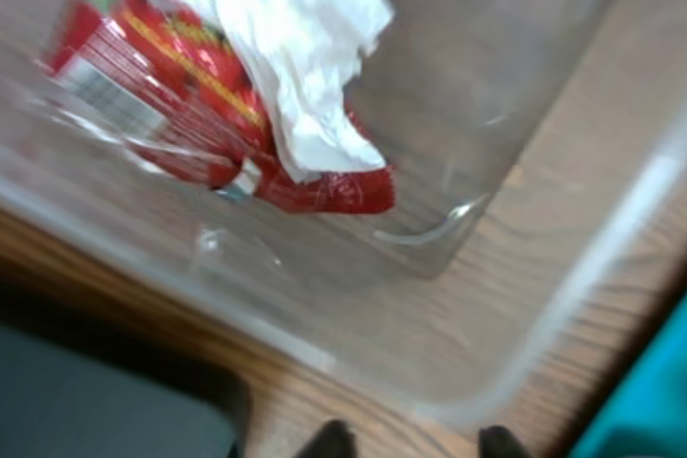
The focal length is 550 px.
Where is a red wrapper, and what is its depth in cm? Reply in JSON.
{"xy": [140, 59], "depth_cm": 19.5}
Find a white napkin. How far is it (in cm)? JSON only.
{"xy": [293, 0], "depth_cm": 18.5}
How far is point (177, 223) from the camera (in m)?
0.238
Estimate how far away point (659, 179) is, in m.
0.237
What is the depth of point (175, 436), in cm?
26.0
